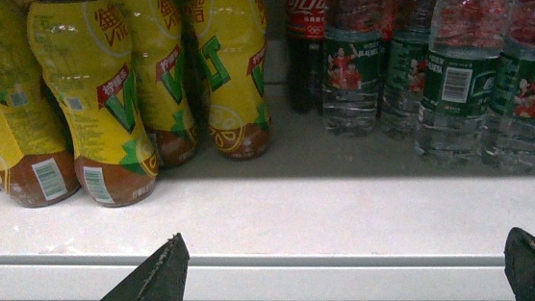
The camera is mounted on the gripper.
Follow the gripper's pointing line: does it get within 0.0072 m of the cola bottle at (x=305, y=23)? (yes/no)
no

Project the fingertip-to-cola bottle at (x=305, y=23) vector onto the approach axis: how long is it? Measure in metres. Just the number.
0.400

